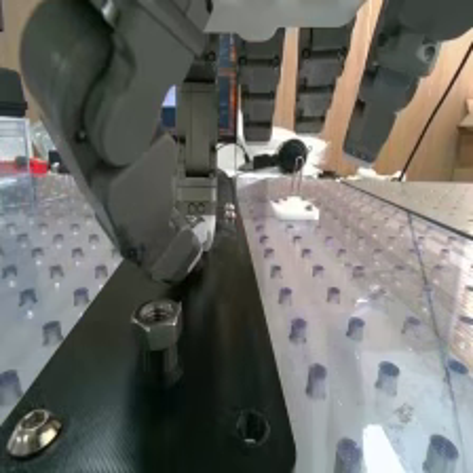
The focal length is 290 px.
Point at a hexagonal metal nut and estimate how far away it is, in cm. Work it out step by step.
Position in the image: (159, 324)
Opposite edges: (136, 325), (180, 325)
Size in pixels = 180 - 136 = 44 px
True size ≈ 1.2 cm
Distance = focal length · true size / size in pixels = 290 · 1.2 / 44 = 7.9 cm
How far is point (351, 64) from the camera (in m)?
2.50
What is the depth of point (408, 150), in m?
2.74
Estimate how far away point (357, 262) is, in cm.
17.8
